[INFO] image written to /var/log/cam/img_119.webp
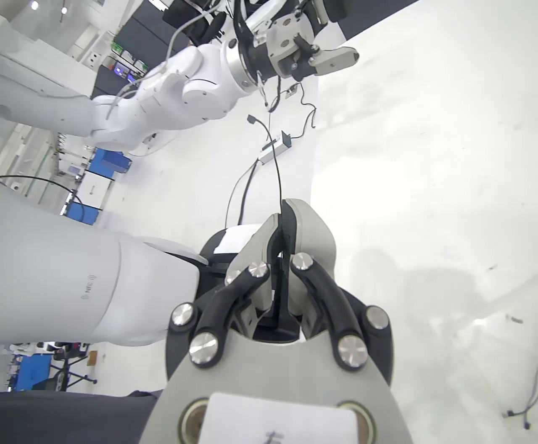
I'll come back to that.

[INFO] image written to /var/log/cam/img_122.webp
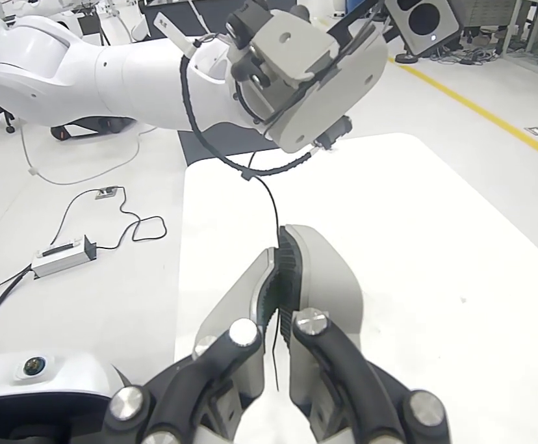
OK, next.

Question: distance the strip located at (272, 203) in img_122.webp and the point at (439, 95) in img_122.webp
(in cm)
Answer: 298.7

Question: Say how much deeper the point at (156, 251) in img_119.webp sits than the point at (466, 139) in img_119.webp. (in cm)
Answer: 22.7

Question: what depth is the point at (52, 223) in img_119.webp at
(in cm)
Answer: 30.8

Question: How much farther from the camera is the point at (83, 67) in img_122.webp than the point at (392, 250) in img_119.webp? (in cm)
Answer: 6.9

